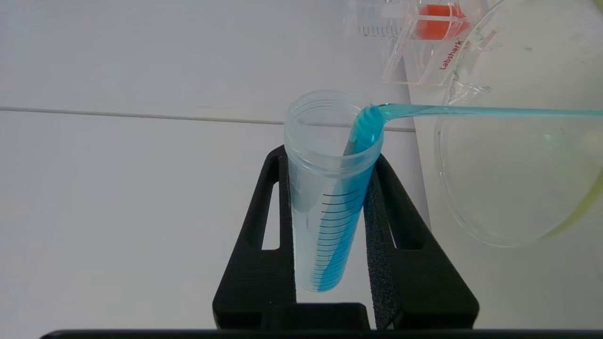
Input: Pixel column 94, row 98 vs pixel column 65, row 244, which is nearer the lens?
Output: pixel column 65, row 244
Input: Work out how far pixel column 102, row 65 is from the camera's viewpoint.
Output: 465 mm
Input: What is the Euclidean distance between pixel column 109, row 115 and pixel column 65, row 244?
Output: 183 mm
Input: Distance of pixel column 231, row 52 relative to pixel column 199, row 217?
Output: 265 mm
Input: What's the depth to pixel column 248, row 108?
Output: 439 mm
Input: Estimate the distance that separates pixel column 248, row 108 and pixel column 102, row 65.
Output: 244 mm
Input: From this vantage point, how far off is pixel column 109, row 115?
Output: 436 mm
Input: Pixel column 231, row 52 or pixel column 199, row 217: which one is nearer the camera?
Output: pixel column 199, row 217
